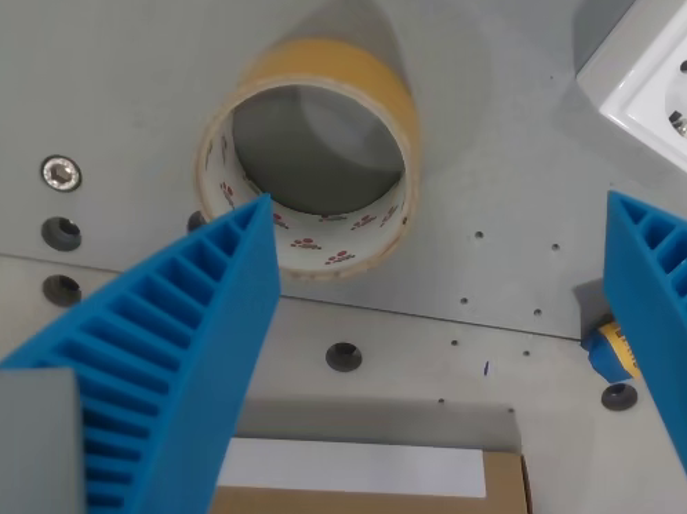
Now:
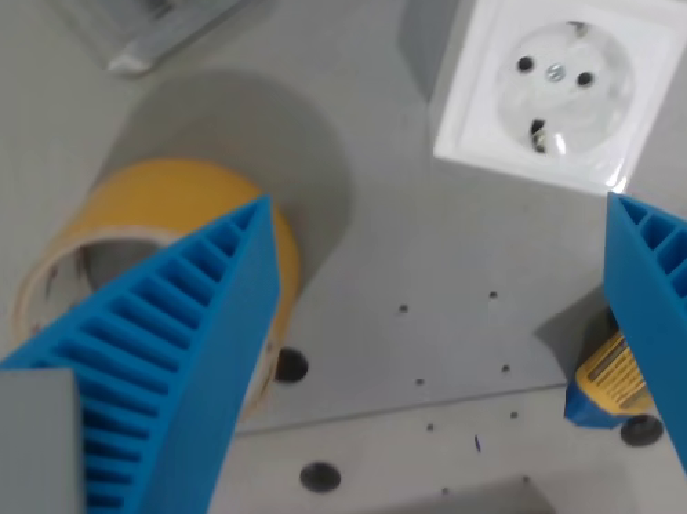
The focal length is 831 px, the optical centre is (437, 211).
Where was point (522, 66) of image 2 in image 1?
[683, 67]
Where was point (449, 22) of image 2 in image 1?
[621, 14]
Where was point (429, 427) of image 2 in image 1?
[453, 343]
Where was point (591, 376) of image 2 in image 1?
[617, 334]
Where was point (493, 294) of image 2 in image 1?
[555, 246]
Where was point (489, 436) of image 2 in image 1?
[499, 364]
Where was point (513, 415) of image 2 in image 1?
[526, 353]
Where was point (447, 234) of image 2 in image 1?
[542, 185]
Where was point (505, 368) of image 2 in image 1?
[537, 311]
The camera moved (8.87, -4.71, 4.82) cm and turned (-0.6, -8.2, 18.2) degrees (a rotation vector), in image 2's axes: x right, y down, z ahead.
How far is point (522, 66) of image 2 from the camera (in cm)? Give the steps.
In image 1: (683, 67)
Lens distortion: small
Corrected for the turn = (683, 67) rotated by (0.6, 8.2, -18.2) degrees = (754, -42)
Parallax in x = 754 - 522 = 232 px
Pixels from centre = 754 - 437 = 317 px
Depth = (focal length × move right - pixels from centre × move ahead) / parallax = (831 × 8.87 - 317 × 4.82) / 232 = (7370.97 - 1527.94) / 232 = 5843.03 / 232 = 25.2 cm
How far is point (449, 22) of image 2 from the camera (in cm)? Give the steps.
In image 1: (621, 14)
Lens distortion: small
Corrected for the turn = (621, 14) rotated by (0.6, 8.2, -18.2) degrees = (673, -71)
Parallax in x = 673 - 449 = 224 px
Pixels from centre = 673 - 437 = 236 px
Depth = (focal length × move right - pixels from centre × move ahead) / parallax = (831 × 8.87 - 236 × 4.82) / 224 = (7370.97 - 1137.52) / 224 = 6233.45 / 224 = 27.8 cm
